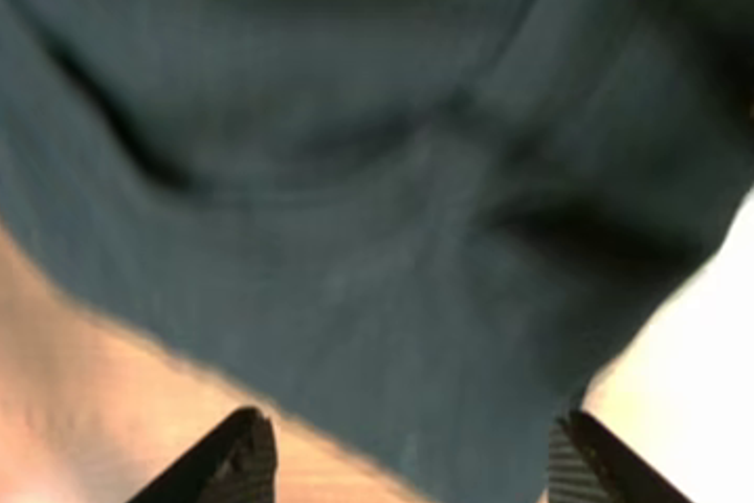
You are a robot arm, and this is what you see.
**Looking at this frame, how far are the fingertips from the dark fabric at (380, 160)?**
12 cm

